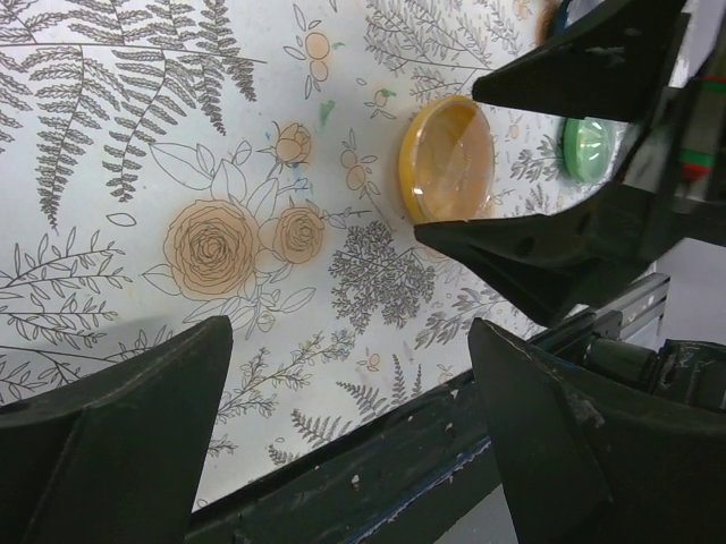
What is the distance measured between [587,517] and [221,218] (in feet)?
0.498

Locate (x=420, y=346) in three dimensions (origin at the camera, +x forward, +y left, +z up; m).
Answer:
(0.280, -0.042, -0.044)

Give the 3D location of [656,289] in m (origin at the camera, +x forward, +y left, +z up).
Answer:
(0.632, -0.434, -0.019)

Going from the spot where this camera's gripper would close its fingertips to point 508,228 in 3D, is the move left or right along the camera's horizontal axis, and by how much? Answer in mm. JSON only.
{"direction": "right", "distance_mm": 61}

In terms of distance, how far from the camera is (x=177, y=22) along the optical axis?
15.3 cm

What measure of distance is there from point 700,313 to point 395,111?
0.635 meters

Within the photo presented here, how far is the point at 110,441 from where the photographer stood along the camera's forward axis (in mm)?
79

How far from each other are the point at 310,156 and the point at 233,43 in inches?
2.13

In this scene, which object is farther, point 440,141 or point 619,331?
point 619,331

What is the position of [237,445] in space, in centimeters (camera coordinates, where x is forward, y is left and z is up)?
(20.1, 5.3, -7.7)

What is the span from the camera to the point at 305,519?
24.2 centimetres

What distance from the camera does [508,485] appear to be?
11.3 cm

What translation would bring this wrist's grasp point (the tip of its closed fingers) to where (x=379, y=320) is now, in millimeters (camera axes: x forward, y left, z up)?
(100, -16, -7)

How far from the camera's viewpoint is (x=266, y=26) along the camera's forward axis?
17.5 centimetres

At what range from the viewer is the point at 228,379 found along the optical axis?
0.629 feet

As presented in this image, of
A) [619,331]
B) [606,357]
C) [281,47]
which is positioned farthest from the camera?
[619,331]

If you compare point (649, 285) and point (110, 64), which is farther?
point (649, 285)

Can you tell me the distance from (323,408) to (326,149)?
0.430ft

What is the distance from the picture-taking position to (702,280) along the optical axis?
0.619 meters

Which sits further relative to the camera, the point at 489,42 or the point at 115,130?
the point at 489,42

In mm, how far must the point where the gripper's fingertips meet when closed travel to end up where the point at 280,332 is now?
66

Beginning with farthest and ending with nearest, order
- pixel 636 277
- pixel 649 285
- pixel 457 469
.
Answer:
pixel 649 285 > pixel 457 469 > pixel 636 277

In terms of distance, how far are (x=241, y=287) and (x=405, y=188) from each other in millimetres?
104

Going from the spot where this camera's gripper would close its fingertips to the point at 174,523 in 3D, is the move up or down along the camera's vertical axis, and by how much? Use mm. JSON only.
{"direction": "down", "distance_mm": 42}

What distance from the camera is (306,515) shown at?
0.243 metres

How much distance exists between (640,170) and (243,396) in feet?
0.583

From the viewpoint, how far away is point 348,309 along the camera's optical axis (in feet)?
0.764
